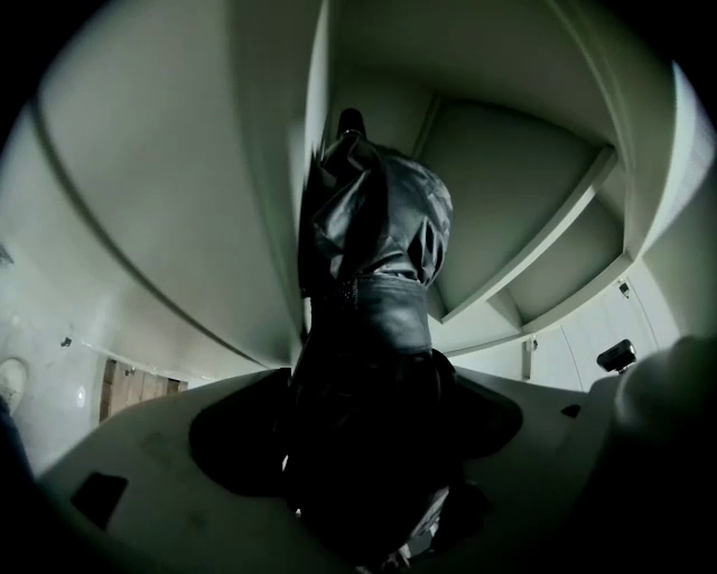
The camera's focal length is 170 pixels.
larger camera distance the point at (x=481, y=281) or the point at (x=424, y=202) - the point at (x=481, y=281)
the point at (x=492, y=294) to the point at (x=457, y=271) dist - 2 inches
point-to-point distance the point at (x=494, y=368)–the point at (x=424, y=202) - 12 inches
sensor-to-point at (x=492, y=294) distance - 7 inches
the point at (x=457, y=271) depth - 8 inches
farther item, the point at (x=484, y=266) vs the point at (x=494, y=368) - the point at (x=494, y=368)
the point at (x=456, y=218) distance to camera - 8 inches
